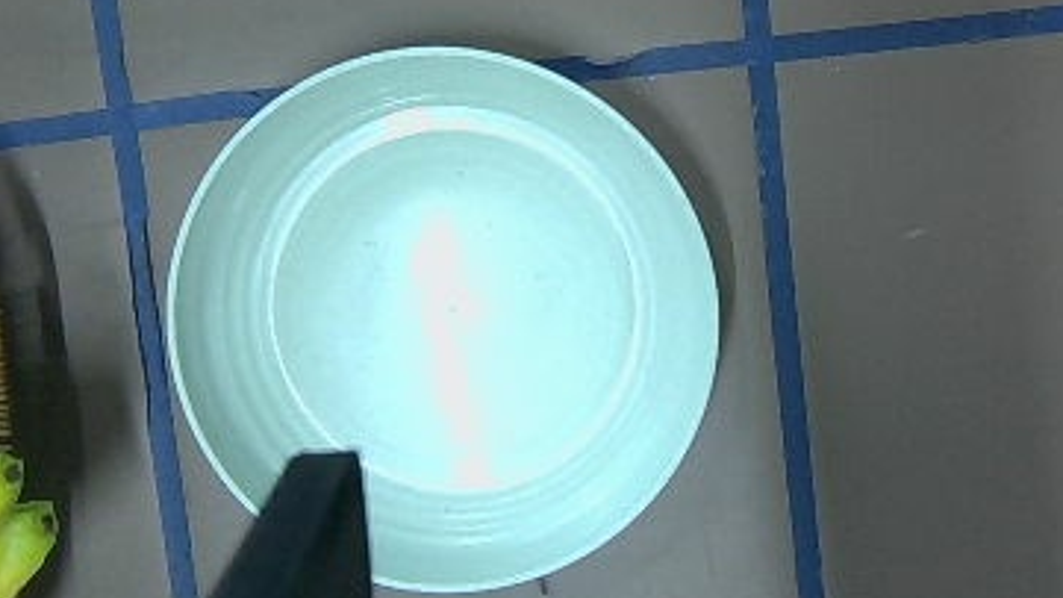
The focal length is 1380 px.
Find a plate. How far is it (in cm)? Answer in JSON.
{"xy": [443, 272], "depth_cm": 50.9}
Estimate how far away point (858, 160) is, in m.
0.508
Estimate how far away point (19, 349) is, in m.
0.519
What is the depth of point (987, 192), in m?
0.508
